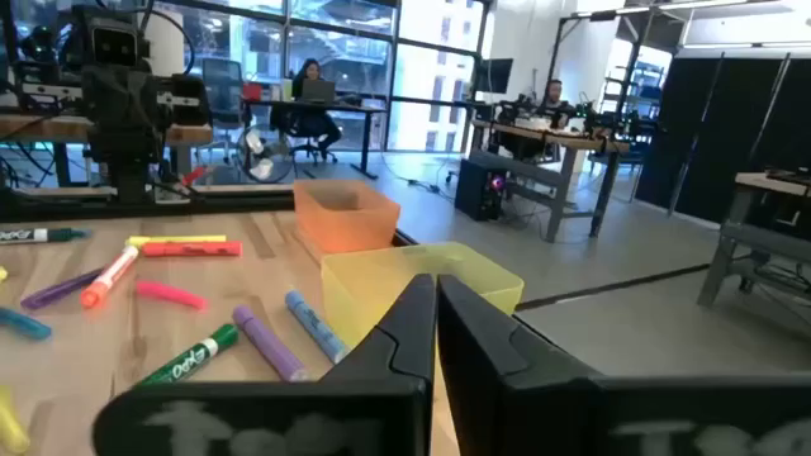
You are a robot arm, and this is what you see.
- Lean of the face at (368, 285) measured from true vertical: 5 degrees
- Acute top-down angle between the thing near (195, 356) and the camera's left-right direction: 68 degrees
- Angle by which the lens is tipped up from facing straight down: 70 degrees
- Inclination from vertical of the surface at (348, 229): 5 degrees
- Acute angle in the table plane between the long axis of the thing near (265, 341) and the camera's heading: 47 degrees
